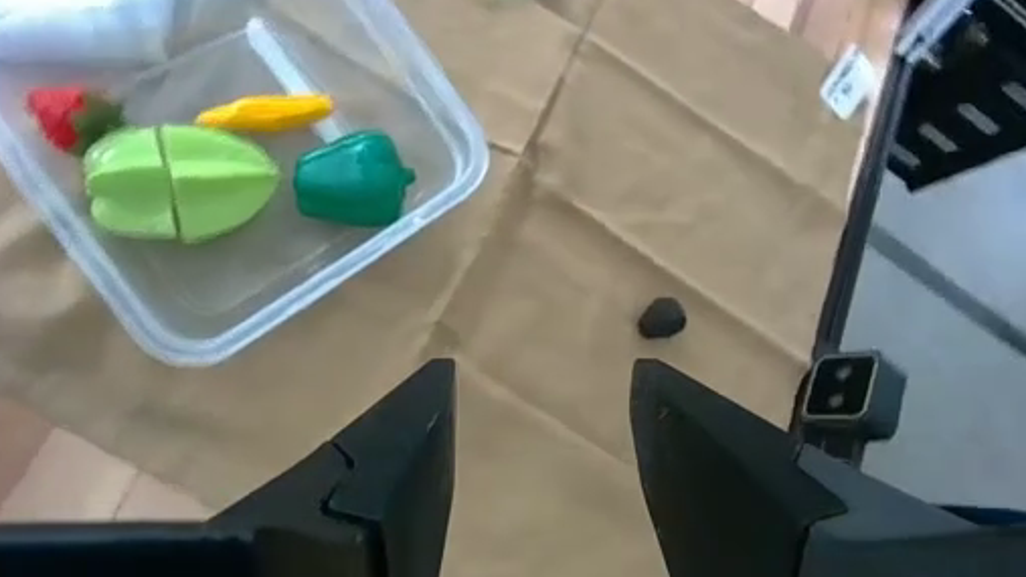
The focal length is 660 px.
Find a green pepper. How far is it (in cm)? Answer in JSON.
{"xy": [351, 183], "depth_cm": 30.9}
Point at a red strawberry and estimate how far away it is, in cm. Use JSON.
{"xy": [57, 112], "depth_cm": 27.8}
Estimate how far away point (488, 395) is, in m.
0.344
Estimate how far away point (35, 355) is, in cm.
27.9
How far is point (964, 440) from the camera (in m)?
1.571
